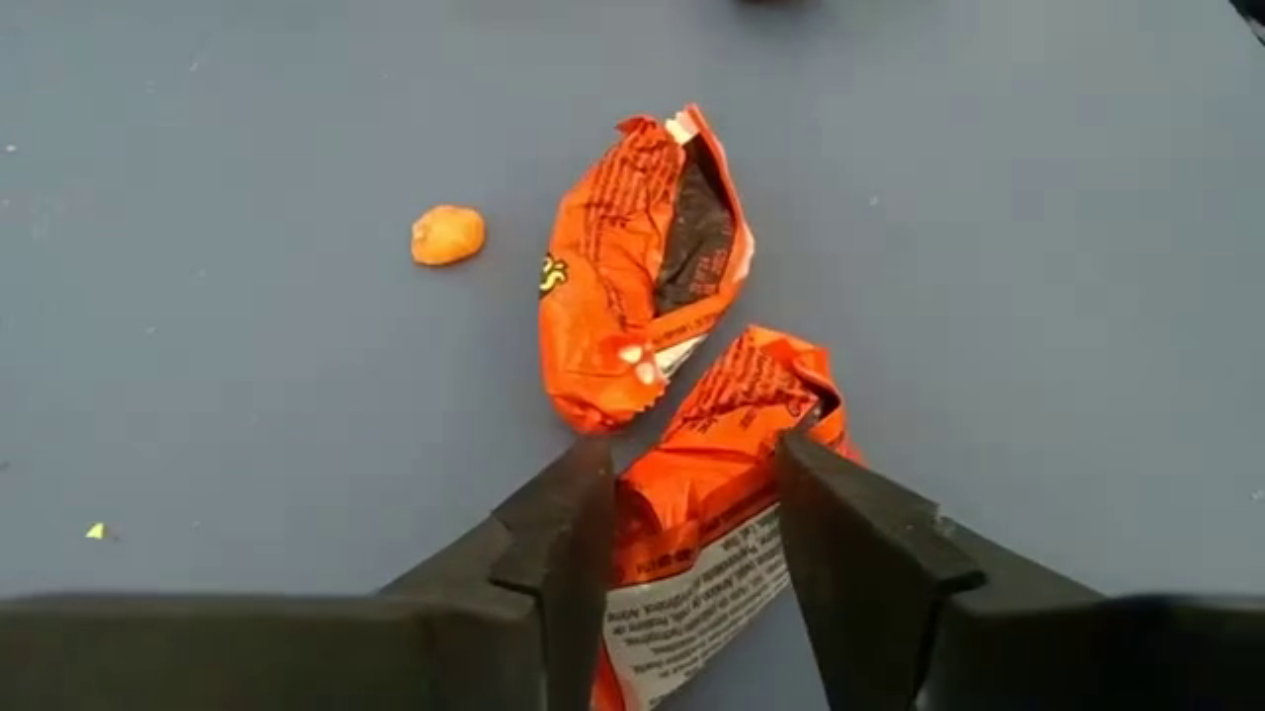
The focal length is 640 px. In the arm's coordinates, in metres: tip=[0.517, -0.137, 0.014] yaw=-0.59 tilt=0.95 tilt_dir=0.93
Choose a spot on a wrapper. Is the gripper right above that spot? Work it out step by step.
Wrapper: pixel (655, 518)
Going straight down, the gripper lands at: (696, 473)
Gap right in the picture ≈ -0.008 m
Gap up in the picture ≈ -0.011 m
Picture right, in the arm's axes = (cos(yaw), sin(yaw)) = (cos(-0.59), sin(-0.59)) = (0.831, -0.556)
Picture up, in the arm's axes = (-sin(yaw), cos(yaw)) = (0.556, 0.831)
Move = gap right × picture right + gap up × picture up = -0.008 × (0.831, -0.556) + (-0.011) × (0.556, 0.831) = (-0.013, -0.005) m
Goal = tip + move = (0.517, -0.137) + (-0.013, -0.005) = (0.504, -0.142) m
Length of the move = √((-0.013)² + (-0.005)²) = 0.014 m
Lined up (within 0.02 m)? 0.014 < 0.02, so yes
